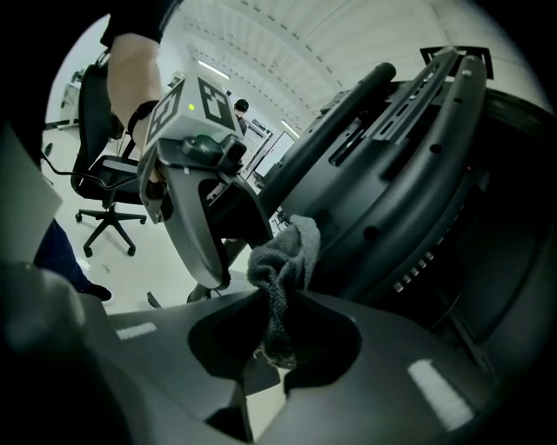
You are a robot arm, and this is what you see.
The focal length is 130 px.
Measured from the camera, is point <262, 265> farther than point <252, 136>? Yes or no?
no
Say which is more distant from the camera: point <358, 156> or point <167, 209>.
point <358, 156>
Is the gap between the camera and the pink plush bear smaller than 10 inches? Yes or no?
I can't answer that: there isn't a pink plush bear in the photo.
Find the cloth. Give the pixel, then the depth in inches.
<291, 249>, 4.6 inches
